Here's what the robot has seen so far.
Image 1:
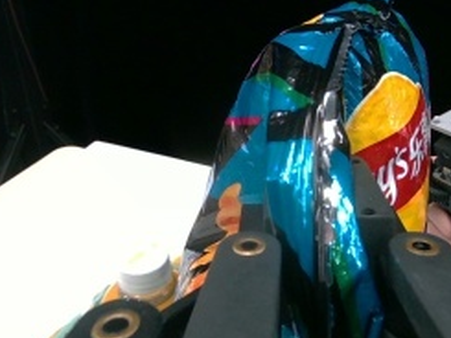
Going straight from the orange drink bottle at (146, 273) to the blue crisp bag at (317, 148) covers 17 cm.
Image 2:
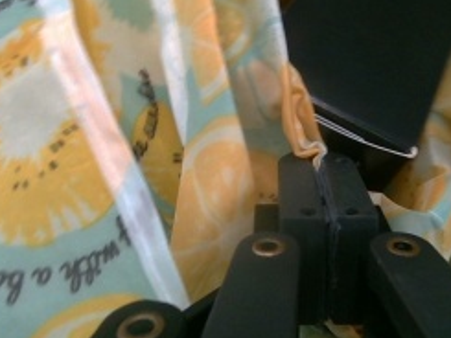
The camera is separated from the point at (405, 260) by 6 cm.
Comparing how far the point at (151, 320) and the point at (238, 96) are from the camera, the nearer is the point at (151, 320).
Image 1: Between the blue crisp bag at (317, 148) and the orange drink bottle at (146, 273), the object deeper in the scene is the orange drink bottle.
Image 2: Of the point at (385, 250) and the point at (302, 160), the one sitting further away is the point at (302, 160).
